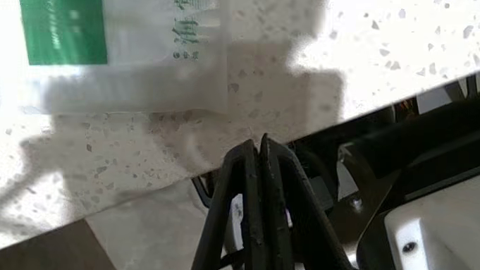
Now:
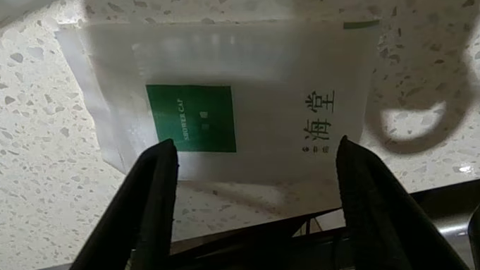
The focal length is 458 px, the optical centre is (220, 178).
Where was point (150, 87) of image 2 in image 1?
out of view
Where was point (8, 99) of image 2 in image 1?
out of view
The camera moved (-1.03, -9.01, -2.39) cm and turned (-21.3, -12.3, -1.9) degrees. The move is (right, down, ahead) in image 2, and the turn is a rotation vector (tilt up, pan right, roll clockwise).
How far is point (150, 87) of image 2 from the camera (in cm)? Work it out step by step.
In image 1: out of view, so can't triangulate
Depth ≈ 15.1 cm
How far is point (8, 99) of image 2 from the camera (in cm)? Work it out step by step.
In image 1: out of view, so can't triangulate
Depth ≈ 16.9 cm
